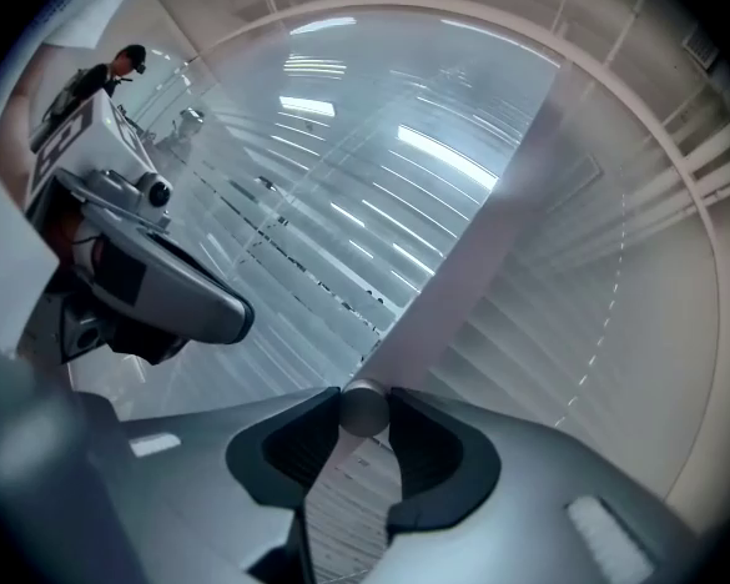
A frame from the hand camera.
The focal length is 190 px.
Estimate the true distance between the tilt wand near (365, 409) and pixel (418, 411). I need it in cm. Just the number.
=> 3.8
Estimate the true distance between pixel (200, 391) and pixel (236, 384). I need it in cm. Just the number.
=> 7.1
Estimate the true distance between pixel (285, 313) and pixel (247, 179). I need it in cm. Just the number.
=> 17.9
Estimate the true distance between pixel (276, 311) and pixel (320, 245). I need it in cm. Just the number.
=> 7.1
